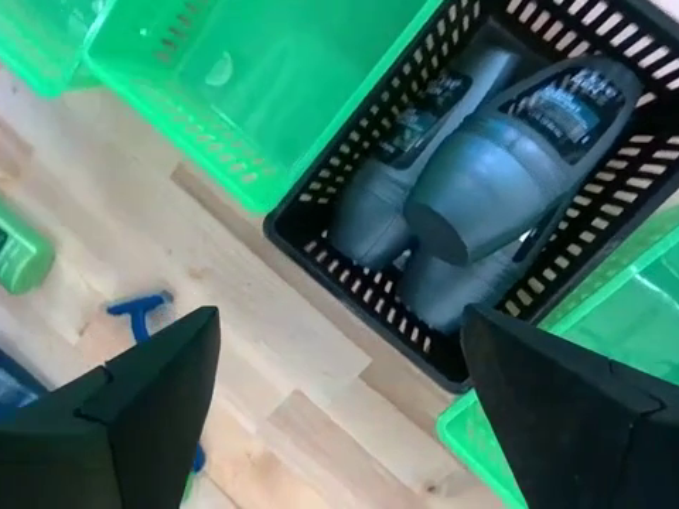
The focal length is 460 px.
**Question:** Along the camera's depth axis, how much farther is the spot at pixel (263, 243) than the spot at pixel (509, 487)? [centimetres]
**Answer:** 5.3

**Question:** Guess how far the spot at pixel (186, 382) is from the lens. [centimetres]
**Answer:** 8.1

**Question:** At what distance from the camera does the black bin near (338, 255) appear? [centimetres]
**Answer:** 21.2

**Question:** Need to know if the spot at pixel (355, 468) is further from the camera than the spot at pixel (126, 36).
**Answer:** yes

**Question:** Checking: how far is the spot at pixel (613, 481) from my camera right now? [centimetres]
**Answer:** 6.6

